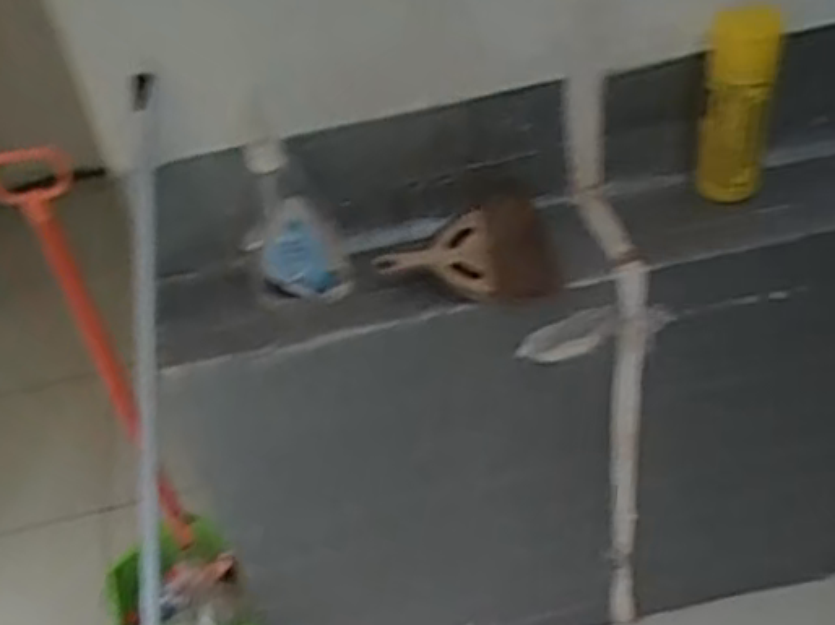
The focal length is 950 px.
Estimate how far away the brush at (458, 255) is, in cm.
100.2
